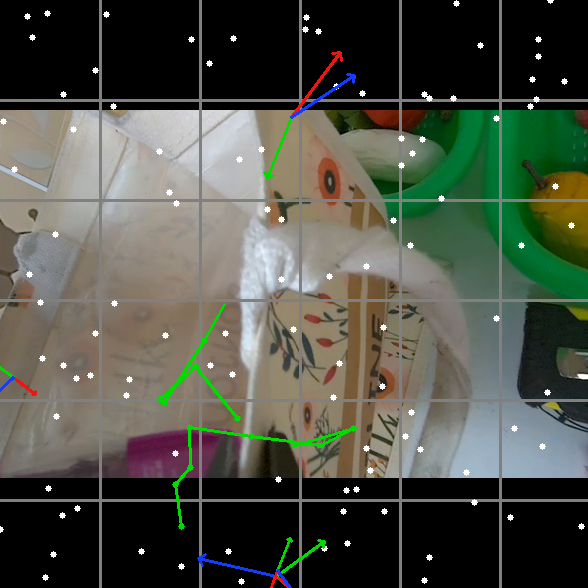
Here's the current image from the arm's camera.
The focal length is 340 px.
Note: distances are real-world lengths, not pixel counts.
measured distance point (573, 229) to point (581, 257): 0.7 inches.
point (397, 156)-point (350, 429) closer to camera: Point (350, 429).
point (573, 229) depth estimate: 9.4 inches.
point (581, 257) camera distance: 9.6 inches.
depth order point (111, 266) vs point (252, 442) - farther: Point (111, 266).
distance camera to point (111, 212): 7.7 inches.
